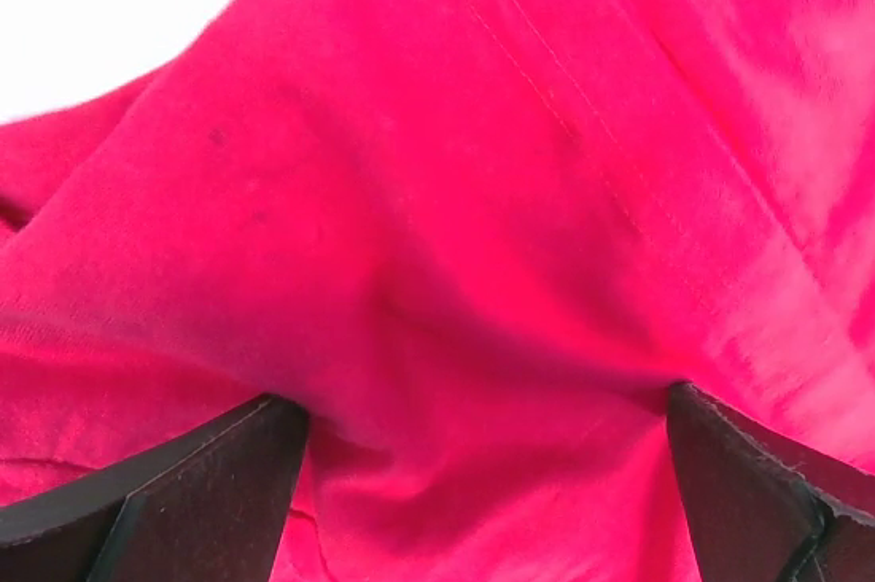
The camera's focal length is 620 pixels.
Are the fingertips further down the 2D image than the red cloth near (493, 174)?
Yep
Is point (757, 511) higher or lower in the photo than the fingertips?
Lower
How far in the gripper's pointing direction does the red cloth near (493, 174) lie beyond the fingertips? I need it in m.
0.022
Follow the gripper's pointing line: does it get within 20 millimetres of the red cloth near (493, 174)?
Nope
